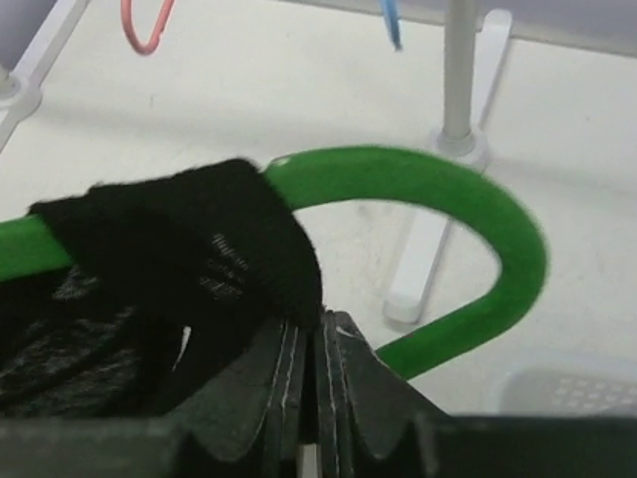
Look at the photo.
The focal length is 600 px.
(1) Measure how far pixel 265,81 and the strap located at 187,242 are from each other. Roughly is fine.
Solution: ~60 cm
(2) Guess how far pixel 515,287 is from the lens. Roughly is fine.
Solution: Roughly 13 cm from the viewpoint.
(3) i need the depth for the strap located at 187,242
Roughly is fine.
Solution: I'd estimate 12 cm.
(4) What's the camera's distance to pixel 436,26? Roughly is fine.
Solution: 69 cm or so.
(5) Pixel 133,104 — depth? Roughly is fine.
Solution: Around 70 cm.
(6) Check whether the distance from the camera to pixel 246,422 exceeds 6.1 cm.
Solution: Yes.
